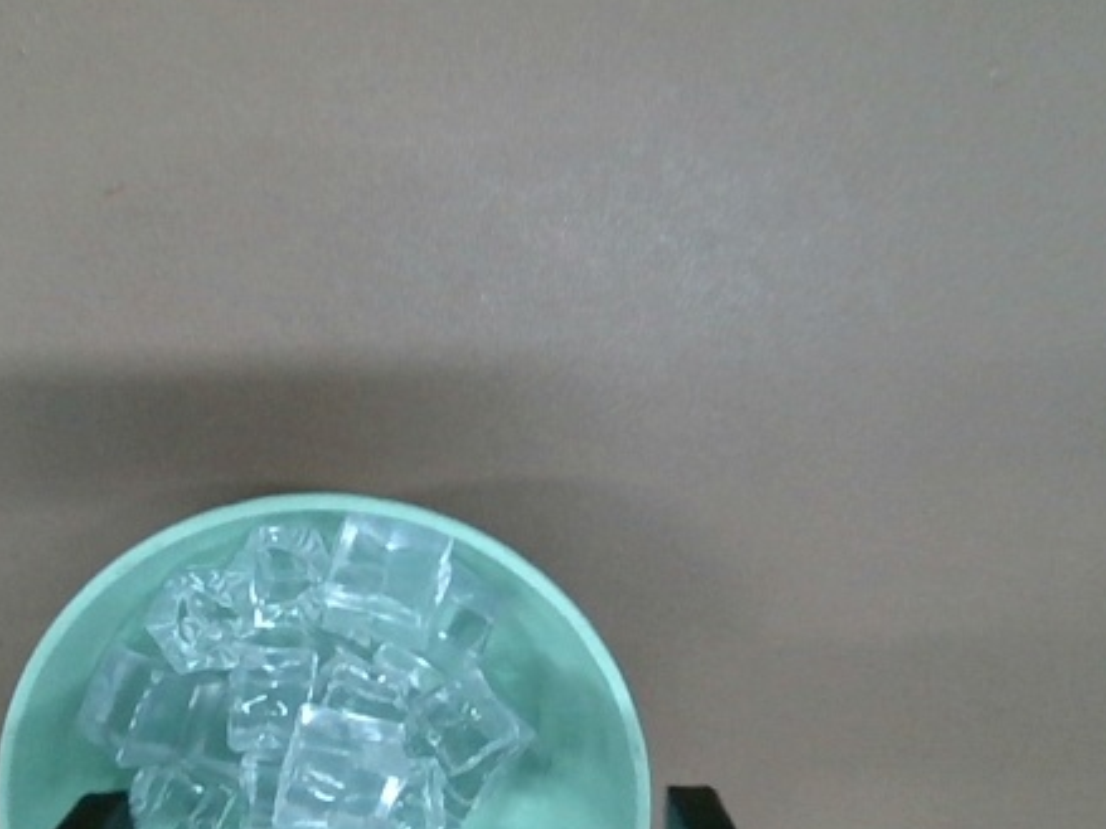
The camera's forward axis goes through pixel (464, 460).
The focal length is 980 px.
How many meters is the ice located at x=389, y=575 from the camera along each axis? The axes are x right, y down, z forward; give signed x, y, z.
Answer:
(-0.017, 0.026, 0.216)
